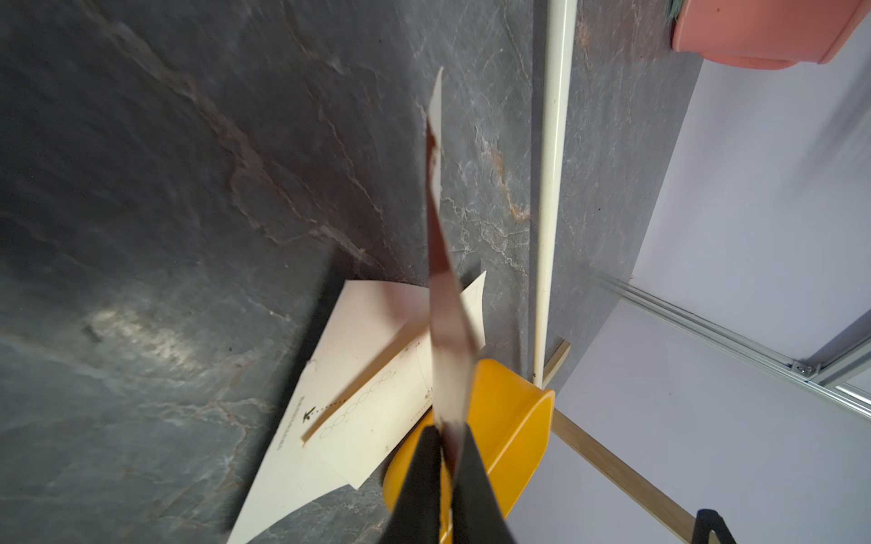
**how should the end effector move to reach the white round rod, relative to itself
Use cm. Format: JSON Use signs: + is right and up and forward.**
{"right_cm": 6.6, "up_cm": 10.3, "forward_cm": 13.3}

